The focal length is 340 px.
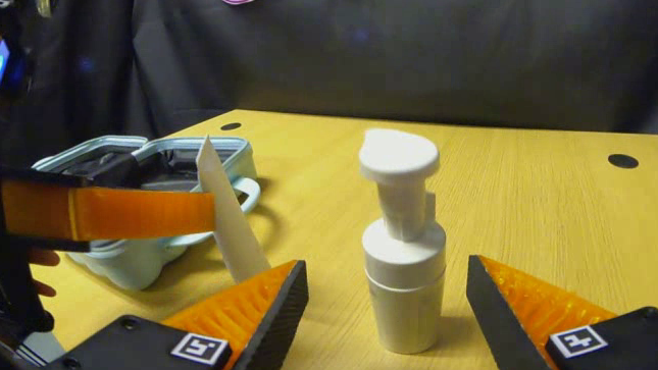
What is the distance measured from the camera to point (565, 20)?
0.426m

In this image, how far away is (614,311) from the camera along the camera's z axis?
0.188 m

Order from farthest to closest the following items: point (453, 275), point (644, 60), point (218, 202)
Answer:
point (644, 60), point (453, 275), point (218, 202)

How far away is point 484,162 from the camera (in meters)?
0.494

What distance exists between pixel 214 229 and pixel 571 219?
0.385 metres

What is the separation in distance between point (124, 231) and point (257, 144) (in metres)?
0.528

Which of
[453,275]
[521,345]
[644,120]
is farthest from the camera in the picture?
[644,120]

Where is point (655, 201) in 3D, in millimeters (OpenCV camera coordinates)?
(432, 58, 280)

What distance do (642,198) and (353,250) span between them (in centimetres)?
40.0

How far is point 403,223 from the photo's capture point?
151 millimetres

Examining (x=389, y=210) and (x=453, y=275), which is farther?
(x=453, y=275)

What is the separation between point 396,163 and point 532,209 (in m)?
0.323

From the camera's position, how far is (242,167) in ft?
1.574

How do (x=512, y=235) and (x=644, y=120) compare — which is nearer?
(x=512, y=235)

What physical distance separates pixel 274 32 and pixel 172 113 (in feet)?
1.918

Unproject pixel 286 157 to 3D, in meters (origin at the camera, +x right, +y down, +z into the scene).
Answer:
(-0.081, -0.057, 0.617)

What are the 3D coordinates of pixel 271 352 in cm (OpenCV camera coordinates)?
(-2.3, 7.0, 10.4)

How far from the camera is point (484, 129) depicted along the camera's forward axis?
0.609 m

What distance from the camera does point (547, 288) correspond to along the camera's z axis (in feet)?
0.348

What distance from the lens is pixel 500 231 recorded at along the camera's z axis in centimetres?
34.0

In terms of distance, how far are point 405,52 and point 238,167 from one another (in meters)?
0.437

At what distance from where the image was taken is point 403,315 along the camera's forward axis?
18.5 centimetres

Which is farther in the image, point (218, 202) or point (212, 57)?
point (212, 57)
